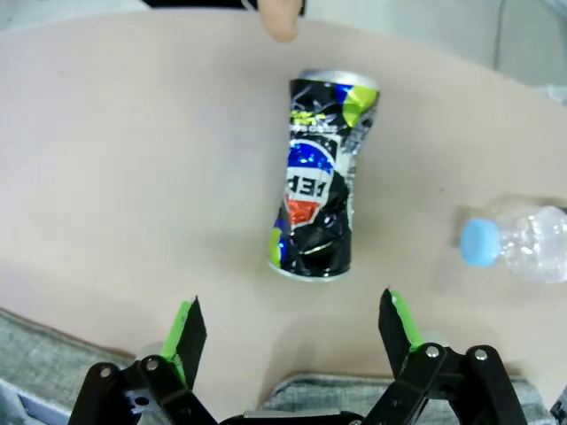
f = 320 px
How far is the surface at (495,137) from the surface at (244,372)?
[1] 268 mm [2] 440 mm [3] 100 mm [4] 164 mm
=> [1]
How far is the surface at (415,94) from the surface at (120,173)?
[1] 446 mm [2] 211 mm [3] 944 mm
=> [2]
How far is the surface at (385,214) from the surface at (440,332)?
[1] 43 mm [2] 70 mm [3] 116 mm [4] 26 mm
=> [3]
How much distance separates the camera from the surface at (120,173)?
[1] 304 mm [2] 210 mm
=> [2]
How far away does the surface at (495,137) sit from the point where this was shot?
[1] 116 mm [2] 193 mm
=> [2]
Depth estimate for the surface at (385,214), please.
[1] 626 mm [2] 364 mm [3] 211 mm [4] 1076 mm
=> [3]
Distance of the surface at (440,332) from camera < 98 mm?
[1] No [2] Yes
=> [1]
So is the surface at (357,200) further from the camera than 500 mm, would you say?
[1] No [2] Yes
=> [1]
